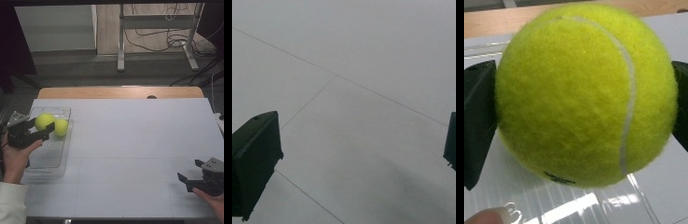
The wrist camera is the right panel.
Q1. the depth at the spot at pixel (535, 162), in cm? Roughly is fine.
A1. 9cm.

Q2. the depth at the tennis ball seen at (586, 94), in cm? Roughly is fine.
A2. 8cm.

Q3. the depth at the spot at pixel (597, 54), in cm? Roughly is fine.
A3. 8cm.

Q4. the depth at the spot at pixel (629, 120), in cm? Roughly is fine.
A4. 8cm.

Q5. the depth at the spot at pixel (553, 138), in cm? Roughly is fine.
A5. 9cm.

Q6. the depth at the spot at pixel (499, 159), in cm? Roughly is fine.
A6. 25cm.

